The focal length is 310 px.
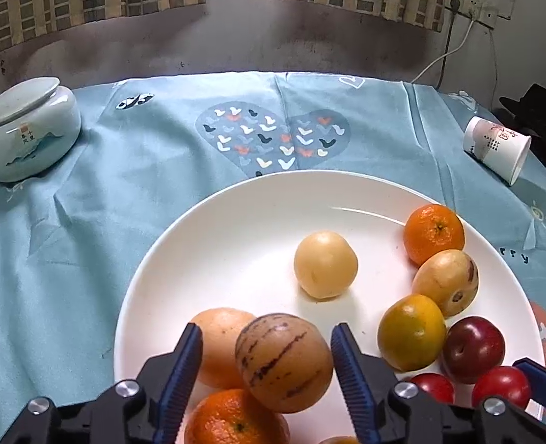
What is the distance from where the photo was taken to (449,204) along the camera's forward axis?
273mm

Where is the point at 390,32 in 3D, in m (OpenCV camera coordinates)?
(0.369, -0.602, 0.807)

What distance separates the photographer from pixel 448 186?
0.939ft

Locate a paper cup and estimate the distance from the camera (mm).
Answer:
(497,155), 309 mm

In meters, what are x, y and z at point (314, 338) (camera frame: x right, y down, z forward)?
(0.015, 0.042, 0.106)

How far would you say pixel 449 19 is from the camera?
0.750m

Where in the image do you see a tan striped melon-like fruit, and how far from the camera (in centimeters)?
(283, 362), 9.8 centimeters

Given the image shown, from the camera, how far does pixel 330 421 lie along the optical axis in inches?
5.32

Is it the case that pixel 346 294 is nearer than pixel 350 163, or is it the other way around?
pixel 346 294

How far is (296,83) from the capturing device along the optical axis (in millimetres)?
422

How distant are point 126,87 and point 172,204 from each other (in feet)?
0.927

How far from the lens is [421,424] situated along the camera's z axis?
0.190 ft

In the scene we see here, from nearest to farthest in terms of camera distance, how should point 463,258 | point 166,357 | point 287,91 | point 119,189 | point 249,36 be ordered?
point 166,357, point 463,258, point 119,189, point 287,91, point 249,36

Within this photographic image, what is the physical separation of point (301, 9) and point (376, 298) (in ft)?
2.870

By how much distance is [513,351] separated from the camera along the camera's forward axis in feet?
0.488

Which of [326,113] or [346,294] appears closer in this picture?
[346,294]

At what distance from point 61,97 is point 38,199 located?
0.405 ft

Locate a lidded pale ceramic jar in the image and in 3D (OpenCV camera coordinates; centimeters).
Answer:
(29, 137), at (-24.1, -9.1, 23.5)

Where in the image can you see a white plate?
(245, 242)

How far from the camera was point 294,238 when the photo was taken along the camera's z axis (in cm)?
22.0

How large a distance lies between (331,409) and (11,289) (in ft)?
0.759
